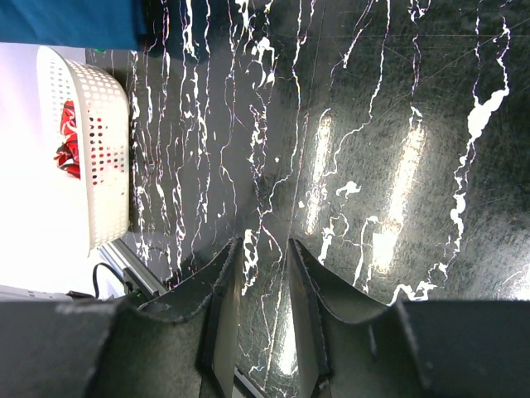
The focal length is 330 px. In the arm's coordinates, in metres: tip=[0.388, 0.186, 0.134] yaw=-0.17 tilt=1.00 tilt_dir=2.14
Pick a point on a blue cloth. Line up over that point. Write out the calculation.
Blue cloth: pixel (93, 24)
Going straight down, the gripper lands at: (390, 204)
Error right in the picture ≈ -0.374 m
Error up in the picture ≈ 0.192 m
Picture right, in the arm's axes = (cos(yaw), sin(yaw)) = (cos(-0.17), sin(-0.17)) = (0.986, -0.169)
Picture up, in the arm's axes = (-sin(yaw), cos(yaw)) = (0.169, 0.986)
Move = error right * picture right + error up * picture up = -0.374 * (0.986, -0.169) + 0.192 * (0.169, 0.986) = (-0.336, 0.253) m
Target = tip + move = (0.388, 0.186) + (-0.336, 0.253) = (0.052, 0.439) m
Length of the move = sqrt((-0.336)^2 + 0.253^2) = 0.421 m
Lined up to begin with (within 0.02 m)? 0.421 >= 0.02, so no
